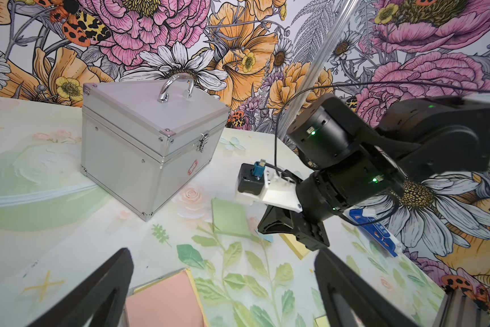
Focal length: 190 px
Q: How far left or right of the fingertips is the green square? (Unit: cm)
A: 0.9 centimeters to the right.
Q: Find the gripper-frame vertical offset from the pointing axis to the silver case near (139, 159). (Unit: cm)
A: Shift 4.9 centimeters down.
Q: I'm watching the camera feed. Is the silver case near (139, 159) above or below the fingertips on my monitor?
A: In the photo, the silver case near (139, 159) is above the fingertips.
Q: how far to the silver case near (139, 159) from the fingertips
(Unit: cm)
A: That's about 22.7 centimeters.
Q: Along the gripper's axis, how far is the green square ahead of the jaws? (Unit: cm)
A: That'd be 22.3 centimeters.
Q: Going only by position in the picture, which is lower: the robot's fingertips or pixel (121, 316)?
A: Pixel (121, 316) is lower in the picture.
